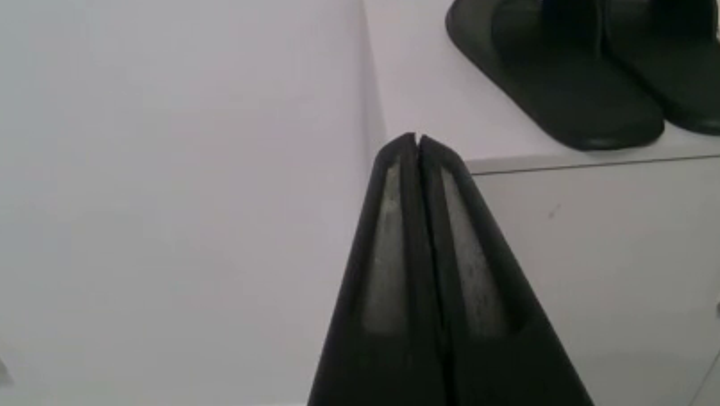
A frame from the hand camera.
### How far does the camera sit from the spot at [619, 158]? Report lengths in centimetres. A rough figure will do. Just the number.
30

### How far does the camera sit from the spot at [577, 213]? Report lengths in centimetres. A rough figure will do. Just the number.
32

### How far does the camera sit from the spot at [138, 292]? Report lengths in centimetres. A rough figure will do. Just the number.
70

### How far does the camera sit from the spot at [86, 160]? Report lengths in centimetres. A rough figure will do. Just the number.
59

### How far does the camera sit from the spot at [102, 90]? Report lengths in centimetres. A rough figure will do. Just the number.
54

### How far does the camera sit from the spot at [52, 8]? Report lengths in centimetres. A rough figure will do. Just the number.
49

